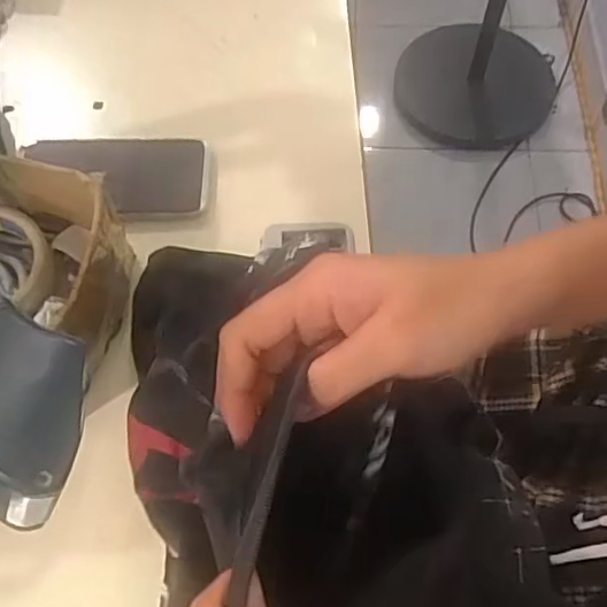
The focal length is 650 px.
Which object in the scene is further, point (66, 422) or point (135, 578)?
point (135, 578)

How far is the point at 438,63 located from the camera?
1.431 meters

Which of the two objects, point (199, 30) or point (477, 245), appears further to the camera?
point (477, 245)

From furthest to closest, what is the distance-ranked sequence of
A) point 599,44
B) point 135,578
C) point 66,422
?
point 599,44 > point 135,578 > point 66,422

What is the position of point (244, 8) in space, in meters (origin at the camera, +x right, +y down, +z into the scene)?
(-0.058, -0.287, 0.631)

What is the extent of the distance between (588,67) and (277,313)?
1471 millimetres

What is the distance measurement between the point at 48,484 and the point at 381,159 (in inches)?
53.70

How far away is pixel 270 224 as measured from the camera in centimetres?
55.6

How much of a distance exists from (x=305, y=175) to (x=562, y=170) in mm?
1049

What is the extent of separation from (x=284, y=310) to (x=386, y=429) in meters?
0.081

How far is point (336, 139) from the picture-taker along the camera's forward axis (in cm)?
58.9

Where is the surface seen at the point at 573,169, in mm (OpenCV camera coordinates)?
(595, -296, 1431)

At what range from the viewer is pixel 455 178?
1510 mm

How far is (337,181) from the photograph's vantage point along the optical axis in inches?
22.49

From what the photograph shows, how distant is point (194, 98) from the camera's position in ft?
1.918

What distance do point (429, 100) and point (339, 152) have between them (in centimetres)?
95.3

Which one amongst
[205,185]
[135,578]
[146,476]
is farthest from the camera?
[205,185]

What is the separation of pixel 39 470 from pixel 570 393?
0.354 metres

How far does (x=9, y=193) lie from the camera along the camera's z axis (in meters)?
0.478

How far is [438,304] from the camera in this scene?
0.250 meters

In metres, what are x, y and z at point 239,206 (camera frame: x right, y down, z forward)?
(-0.054, -0.082, 0.549)

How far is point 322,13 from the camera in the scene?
645 mm

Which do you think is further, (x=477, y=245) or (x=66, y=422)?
(x=477, y=245)
